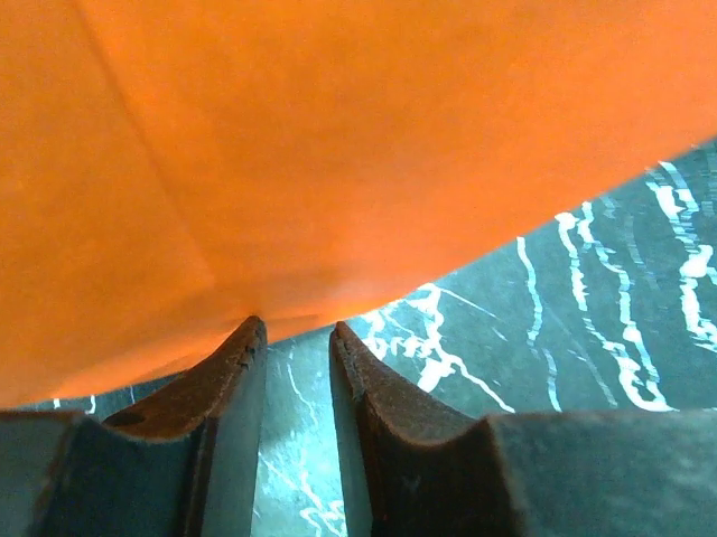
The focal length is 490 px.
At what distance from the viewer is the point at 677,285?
0.281m

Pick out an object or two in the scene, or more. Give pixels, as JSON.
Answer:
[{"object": "bag", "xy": [230, 145]}]

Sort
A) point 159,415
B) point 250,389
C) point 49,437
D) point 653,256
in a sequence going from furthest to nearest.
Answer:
point 653,256 > point 250,389 > point 159,415 > point 49,437

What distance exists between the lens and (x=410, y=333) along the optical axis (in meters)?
0.235

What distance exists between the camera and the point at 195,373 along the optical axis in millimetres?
96

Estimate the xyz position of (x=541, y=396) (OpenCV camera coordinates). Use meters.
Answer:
(0.090, 0.063, 0.249)

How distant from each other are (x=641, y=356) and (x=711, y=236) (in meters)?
0.084

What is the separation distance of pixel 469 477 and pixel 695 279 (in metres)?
0.300

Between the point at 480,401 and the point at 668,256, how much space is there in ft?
0.449

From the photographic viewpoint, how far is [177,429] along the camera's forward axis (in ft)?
0.218

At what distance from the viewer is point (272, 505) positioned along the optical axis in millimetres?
207

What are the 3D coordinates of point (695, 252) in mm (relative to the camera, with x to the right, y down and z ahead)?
(184, -9, 287)

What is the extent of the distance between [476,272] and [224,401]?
187 mm

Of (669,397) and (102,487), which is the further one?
(669,397)

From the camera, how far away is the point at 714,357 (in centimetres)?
28.0

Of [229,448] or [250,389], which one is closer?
[229,448]

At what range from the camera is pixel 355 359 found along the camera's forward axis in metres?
0.109

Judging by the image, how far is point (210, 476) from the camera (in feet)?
0.212
